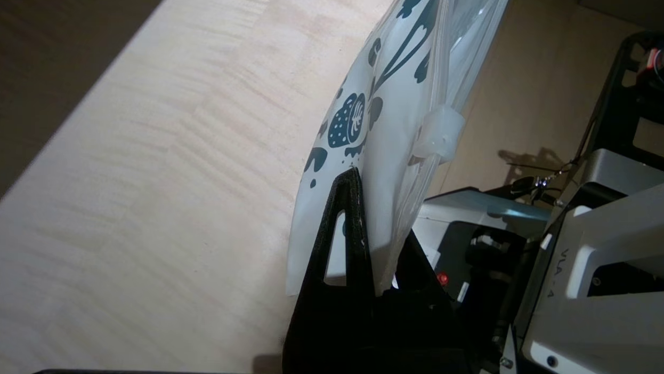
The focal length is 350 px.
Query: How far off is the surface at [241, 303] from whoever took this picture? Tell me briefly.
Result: Approximately 216 millimeters.
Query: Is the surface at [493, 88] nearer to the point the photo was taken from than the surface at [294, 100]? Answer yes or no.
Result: No
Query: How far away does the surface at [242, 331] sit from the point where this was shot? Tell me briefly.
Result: About 212 millimeters from the camera.
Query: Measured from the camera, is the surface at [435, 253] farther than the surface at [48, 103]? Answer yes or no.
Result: Yes
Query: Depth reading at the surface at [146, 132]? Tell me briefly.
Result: It's 251 millimeters away.
